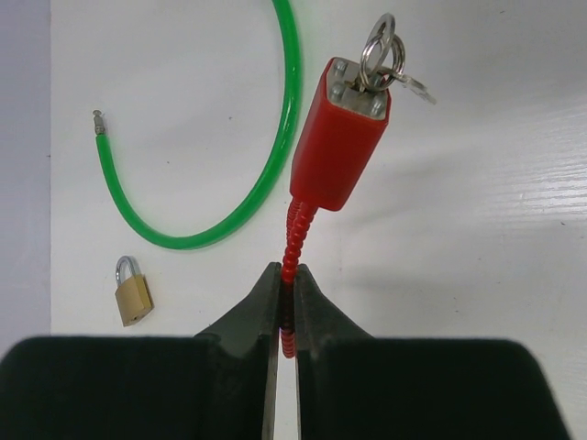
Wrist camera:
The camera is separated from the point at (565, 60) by 168 mm.
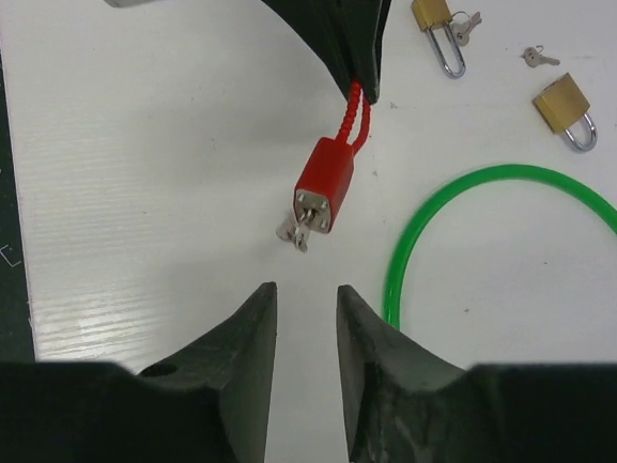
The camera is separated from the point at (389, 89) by 340 mm.
